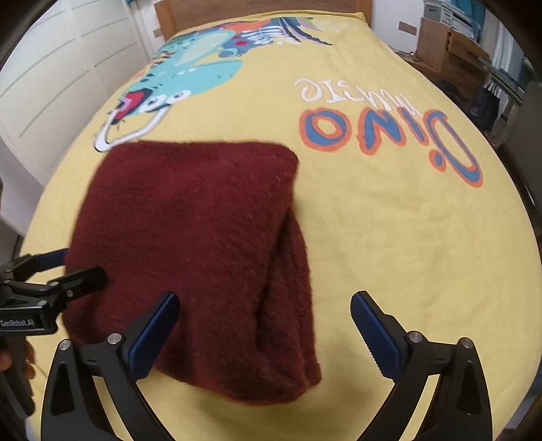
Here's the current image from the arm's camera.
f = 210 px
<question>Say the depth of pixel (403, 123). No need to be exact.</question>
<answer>27 cm</answer>
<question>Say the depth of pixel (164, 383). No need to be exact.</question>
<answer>15 cm</answer>
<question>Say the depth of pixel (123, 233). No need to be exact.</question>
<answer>16 cm</answer>
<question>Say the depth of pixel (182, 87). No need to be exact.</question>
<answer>42 cm</answer>
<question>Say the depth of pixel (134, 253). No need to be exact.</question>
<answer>15 cm</answer>
